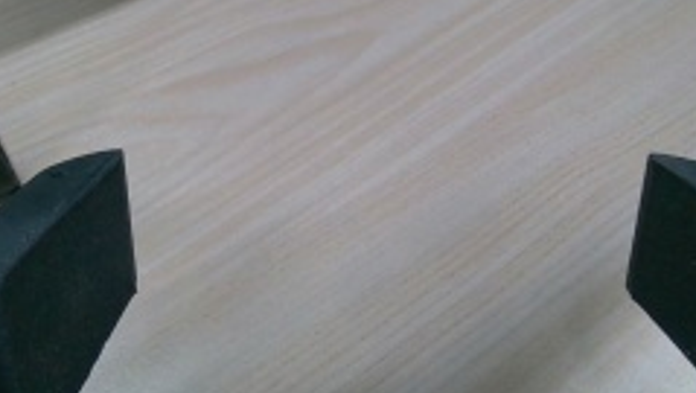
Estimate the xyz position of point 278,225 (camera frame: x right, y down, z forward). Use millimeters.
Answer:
(-15, 6, 138)

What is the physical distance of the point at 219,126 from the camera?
0.520ft

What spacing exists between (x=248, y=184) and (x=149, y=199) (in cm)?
2.3

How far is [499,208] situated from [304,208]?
4.2 centimetres

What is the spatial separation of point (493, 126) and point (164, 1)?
114mm

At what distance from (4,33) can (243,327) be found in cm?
13.6

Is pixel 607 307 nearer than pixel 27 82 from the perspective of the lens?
Yes

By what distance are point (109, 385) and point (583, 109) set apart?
0.122 meters

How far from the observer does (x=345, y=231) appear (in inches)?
5.34

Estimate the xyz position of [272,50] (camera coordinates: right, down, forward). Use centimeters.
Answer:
(-2.2, -4.2, 17.8)

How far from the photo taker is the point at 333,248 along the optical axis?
0.435 ft

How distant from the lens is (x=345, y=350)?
0.387 feet

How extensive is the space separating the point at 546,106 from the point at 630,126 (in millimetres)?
20

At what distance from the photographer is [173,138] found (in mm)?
157

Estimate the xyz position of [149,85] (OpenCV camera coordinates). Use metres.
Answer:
(-0.055, -0.031, 0.171)

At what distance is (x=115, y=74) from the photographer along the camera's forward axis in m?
0.175

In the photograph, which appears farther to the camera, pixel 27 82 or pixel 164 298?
pixel 27 82

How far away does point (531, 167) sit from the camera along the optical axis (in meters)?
0.145

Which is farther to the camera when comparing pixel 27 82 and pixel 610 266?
pixel 27 82

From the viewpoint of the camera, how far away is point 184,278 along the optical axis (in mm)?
130

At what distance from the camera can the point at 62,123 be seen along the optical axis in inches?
6.40
